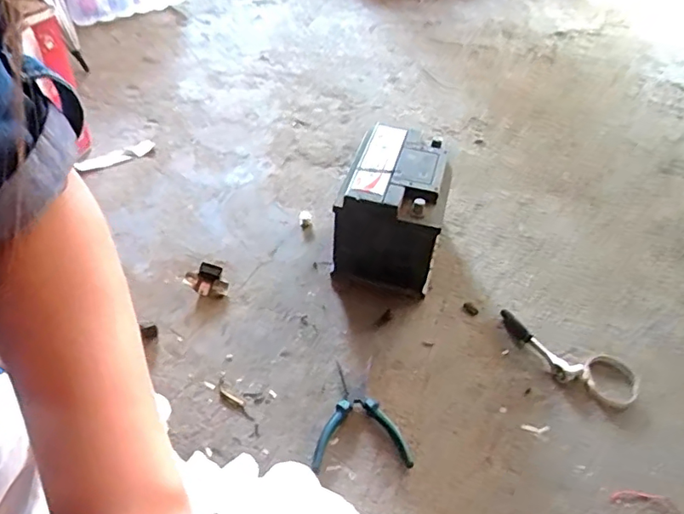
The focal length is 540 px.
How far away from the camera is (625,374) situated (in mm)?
802

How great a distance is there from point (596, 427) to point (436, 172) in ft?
1.440

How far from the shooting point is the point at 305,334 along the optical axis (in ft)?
2.767

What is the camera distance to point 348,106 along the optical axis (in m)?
1.383

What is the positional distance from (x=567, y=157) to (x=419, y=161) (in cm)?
47.9

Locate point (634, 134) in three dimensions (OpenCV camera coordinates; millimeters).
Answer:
(666, -280, 1223)

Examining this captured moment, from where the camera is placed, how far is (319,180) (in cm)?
118.3

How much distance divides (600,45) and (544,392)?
127.8cm

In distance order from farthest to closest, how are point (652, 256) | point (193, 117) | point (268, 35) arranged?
point (268, 35), point (193, 117), point (652, 256)

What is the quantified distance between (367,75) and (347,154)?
0.391 meters

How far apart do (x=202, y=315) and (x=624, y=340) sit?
26.55 inches

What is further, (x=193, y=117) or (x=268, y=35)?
(x=268, y=35)

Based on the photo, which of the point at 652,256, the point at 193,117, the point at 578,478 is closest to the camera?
the point at 578,478

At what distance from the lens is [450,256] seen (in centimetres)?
97.8

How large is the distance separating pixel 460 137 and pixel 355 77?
0.393m

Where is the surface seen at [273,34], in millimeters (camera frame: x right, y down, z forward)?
(-210, -683, 1646)

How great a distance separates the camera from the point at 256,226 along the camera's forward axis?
1.020 metres

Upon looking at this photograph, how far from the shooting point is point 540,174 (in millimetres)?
1208

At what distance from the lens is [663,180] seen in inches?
45.07

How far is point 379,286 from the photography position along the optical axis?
3.018ft

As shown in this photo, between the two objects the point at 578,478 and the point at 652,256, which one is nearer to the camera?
the point at 578,478

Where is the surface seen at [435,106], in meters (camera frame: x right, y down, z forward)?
(0.229, -0.370, 1.320)

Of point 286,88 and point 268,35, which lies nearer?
point 286,88
